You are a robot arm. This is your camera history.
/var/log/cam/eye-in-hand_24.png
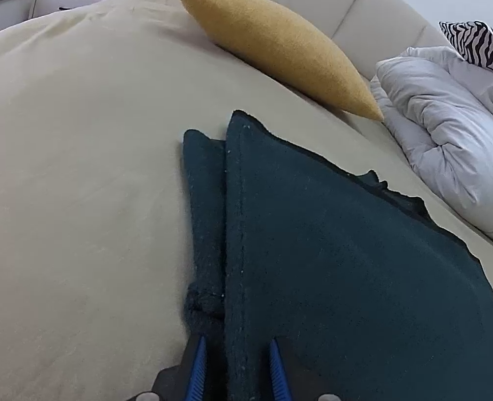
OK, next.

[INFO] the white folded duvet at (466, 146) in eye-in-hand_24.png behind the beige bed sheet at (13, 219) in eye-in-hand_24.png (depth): 374 mm
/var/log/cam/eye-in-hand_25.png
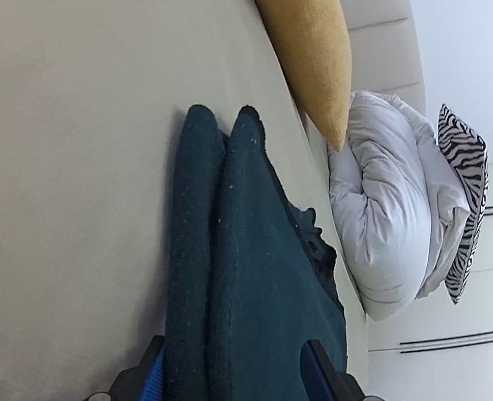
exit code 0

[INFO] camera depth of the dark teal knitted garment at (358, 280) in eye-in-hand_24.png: 189 mm
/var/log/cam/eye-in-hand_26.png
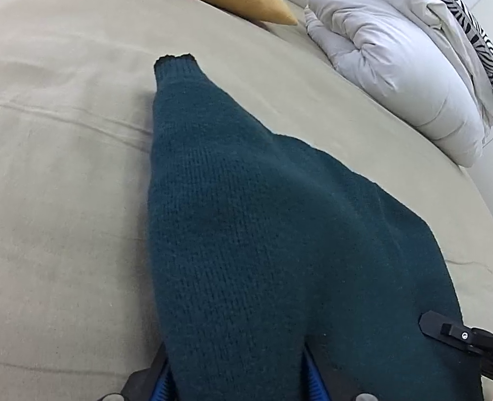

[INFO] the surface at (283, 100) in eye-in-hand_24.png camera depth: 432 mm
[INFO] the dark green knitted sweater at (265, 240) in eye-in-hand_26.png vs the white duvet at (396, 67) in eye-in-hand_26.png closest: the dark green knitted sweater
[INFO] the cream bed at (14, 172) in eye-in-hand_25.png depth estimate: 68 mm
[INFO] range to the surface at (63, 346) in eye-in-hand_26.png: 84 mm
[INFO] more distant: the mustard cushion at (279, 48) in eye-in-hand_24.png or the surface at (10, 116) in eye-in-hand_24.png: the mustard cushion at (279, 48) in eye-in-hand_24.png
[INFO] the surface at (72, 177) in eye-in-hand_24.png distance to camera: 155 mm
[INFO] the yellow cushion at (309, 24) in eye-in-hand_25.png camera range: 384 mm
